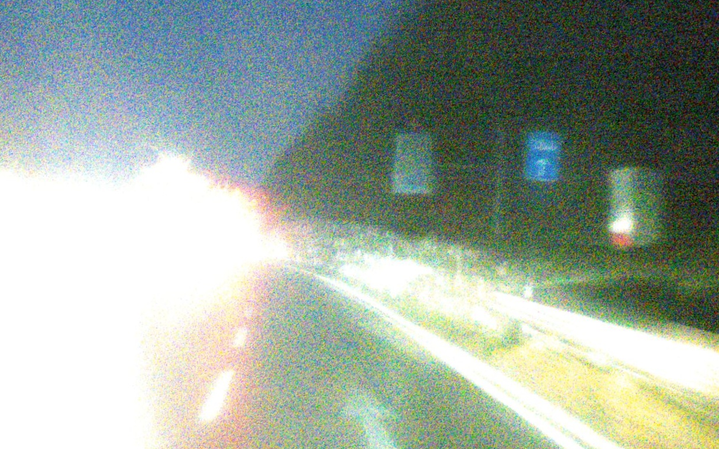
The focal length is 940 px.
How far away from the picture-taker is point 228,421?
8094 mm

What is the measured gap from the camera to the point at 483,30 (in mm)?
13047

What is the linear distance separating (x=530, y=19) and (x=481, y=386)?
213 inches

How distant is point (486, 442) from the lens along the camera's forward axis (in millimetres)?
7209

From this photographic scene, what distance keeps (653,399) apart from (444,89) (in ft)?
96.3

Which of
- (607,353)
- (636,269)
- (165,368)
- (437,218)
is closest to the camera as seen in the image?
(607,353)

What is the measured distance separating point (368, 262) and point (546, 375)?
52.5ft

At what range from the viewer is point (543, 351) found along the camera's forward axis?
1015cm

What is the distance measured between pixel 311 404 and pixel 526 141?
5818 mm

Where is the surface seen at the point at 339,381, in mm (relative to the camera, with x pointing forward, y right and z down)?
(10462, -227, 1665)

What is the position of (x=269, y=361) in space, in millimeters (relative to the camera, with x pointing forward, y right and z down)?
(12414, -1179, 1716)

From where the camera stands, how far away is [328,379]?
415 inches

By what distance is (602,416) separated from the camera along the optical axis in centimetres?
783

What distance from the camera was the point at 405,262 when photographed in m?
25.4

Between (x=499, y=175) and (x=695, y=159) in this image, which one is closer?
(x=499, y=175)

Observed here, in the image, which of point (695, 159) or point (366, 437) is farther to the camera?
point (695, 159)

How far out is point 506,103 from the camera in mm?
13244

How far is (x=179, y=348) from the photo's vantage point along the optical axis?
529 inches

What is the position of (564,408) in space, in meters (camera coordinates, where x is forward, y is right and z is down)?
(8.50, 1.84, 1.58)

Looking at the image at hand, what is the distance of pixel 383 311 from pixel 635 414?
47.4 feet

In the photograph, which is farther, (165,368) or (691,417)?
(165,368)

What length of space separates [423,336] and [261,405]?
706 cm

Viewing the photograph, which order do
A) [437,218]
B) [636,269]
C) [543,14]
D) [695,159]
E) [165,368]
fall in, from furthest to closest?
[437,218]
[695,159]
[636,269]
[543,14]
[165,368]
